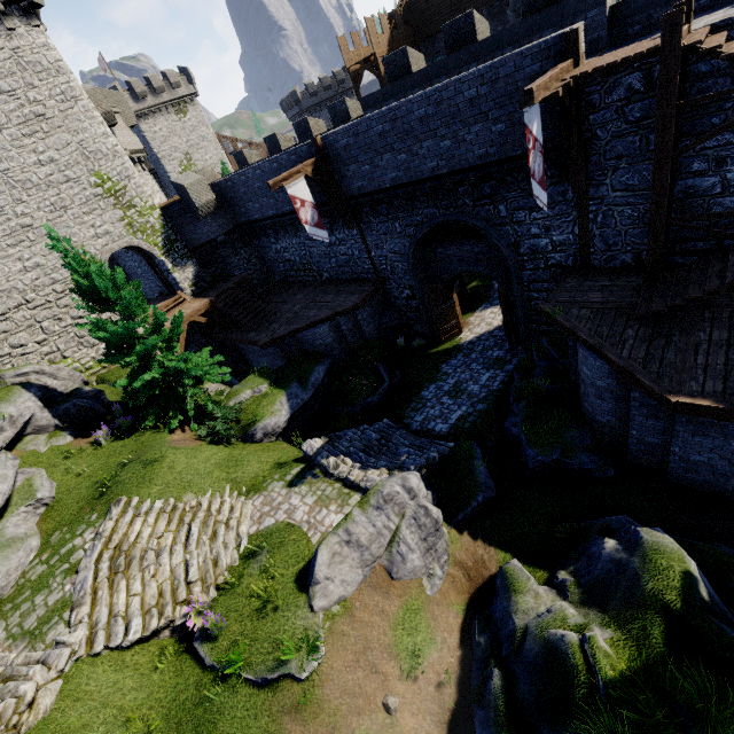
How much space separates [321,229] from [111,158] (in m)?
12.5

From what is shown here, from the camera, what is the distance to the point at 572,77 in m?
8.79

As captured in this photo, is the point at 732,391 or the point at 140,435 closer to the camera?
the point at 732,391

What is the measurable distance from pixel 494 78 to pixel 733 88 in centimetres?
574

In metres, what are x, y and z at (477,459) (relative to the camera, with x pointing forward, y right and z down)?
(12.27, 3.70, 3.09)

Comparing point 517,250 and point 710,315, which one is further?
point 517,250

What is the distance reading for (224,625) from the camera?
27.1 feet

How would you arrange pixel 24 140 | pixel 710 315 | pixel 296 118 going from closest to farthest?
pixel 710 315 → pixel 24 140 → pixel 296 118

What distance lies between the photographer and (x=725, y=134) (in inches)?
365

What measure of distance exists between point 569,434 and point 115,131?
29.6 meters

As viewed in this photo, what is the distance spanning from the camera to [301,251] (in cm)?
2217

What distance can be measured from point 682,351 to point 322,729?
11526 mm

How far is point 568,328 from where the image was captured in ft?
37.1

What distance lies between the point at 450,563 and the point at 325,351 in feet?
38.3

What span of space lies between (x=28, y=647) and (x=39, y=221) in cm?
1773

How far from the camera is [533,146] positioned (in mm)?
9227

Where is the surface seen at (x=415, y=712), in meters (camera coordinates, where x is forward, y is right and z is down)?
(7.72, 1.03, 7.28)

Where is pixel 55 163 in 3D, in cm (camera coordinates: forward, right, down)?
(1739, -1475, -965)

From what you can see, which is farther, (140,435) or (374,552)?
(140,435)

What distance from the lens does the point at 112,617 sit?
850 cm

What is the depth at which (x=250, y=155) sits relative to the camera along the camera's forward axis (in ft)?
83.7

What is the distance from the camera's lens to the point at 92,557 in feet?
31.4

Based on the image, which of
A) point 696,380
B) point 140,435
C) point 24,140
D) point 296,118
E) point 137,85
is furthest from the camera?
point 296,118
